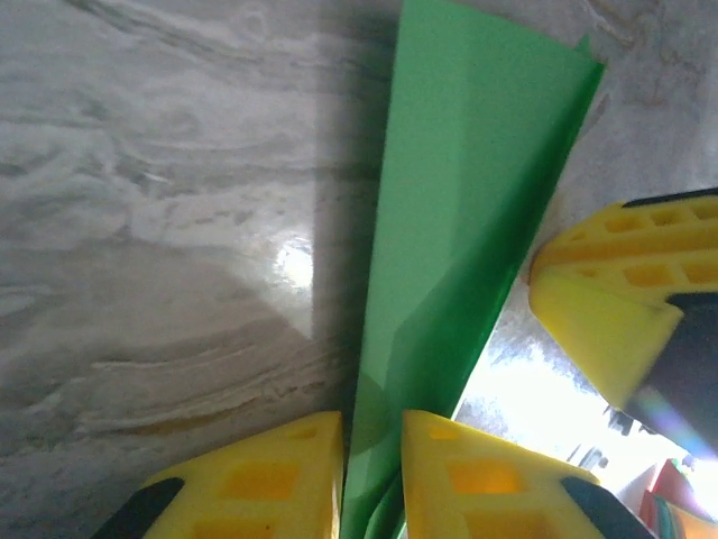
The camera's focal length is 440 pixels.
claw alignment to the green paper at (491, 96) (cm)	right: 3; up: 6
the green paper at (491, 96) approach depth from the jaw tips (cm)	3
